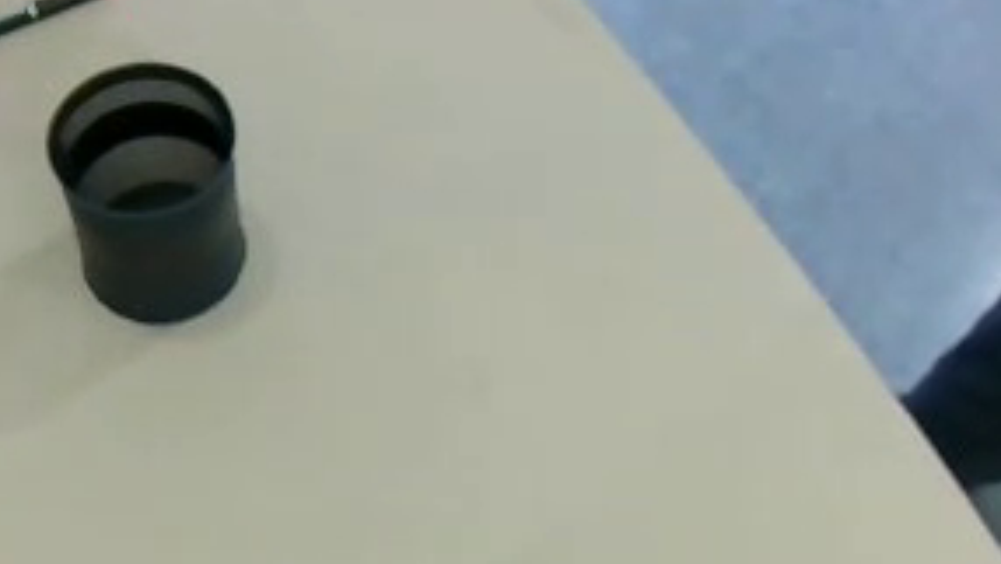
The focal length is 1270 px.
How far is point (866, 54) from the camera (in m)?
1.90
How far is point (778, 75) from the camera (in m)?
1.88
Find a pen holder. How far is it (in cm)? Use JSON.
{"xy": [148, 131], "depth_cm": 58.3}
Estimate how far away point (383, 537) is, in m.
0.57
